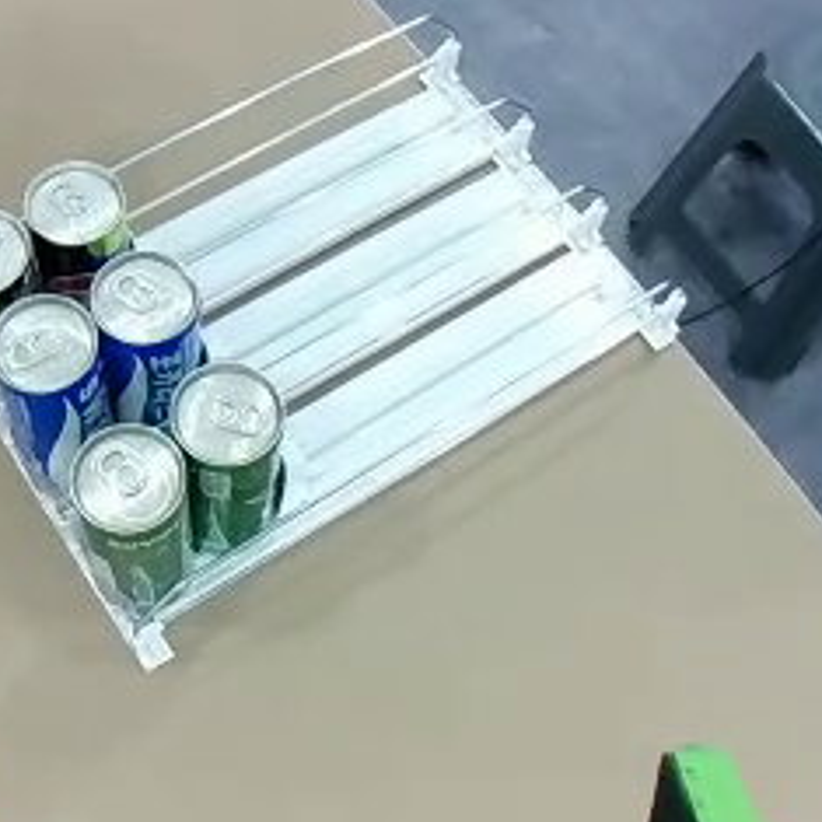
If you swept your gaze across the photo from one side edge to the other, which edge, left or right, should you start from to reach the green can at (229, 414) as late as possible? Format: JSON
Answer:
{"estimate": "right"}
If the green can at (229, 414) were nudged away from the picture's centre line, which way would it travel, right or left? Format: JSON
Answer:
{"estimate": "left"}
